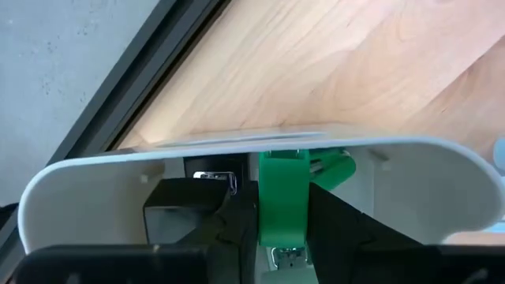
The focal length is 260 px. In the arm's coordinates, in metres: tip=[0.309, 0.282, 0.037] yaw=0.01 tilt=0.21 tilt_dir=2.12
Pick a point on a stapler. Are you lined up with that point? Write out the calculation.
Stapler: at (282, 196)
Spot straight below the gripper: (278, 189)
Error right in the image ≈ 0.003 m
Error up in the image ≈ 0.005 m, ignoring height (the point only appears below the landing spot because of the viewpoint)
Image right, in the arm's axes = (cos(yaw), sin(yaw)) = (cos(0.01), sin(0.01)) = (1.000, 0.010)
Image up, in the arm's axes = (-sin(yaw), cos(yaw)) = (-0.010, 1.000)
Move = error right · image right + error up · image up = 0.003 · (1.000, 0.010) + 0.005 · (-0.010, 1.000) = (0.003, 0.005) m
Goal = tip + move = (0.309, 0.282) + (0.003, 0.005) = (0.312, 0.287) m
Distance to move = √(0.003² + 0.005²) = 0.006 m
Lined up (within 0.02 m)? 0.006 < 0.02, so yes
